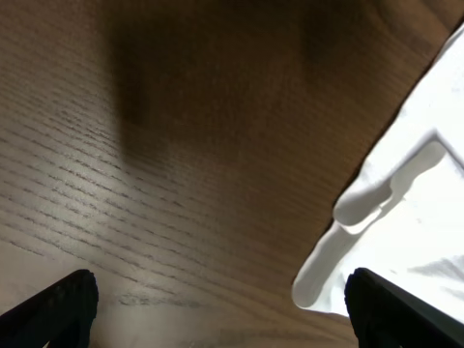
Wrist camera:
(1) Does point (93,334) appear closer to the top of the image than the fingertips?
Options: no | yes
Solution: no
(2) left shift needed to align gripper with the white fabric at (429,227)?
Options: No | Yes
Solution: No
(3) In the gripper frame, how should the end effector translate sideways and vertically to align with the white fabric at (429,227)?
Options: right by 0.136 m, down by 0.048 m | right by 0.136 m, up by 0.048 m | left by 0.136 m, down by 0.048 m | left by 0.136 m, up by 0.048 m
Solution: right by 0.136 m, down by 0.048 m
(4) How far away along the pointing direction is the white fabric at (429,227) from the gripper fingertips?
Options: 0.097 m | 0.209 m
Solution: 0.097 m
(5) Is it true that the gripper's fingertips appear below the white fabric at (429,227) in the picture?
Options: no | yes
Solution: yes
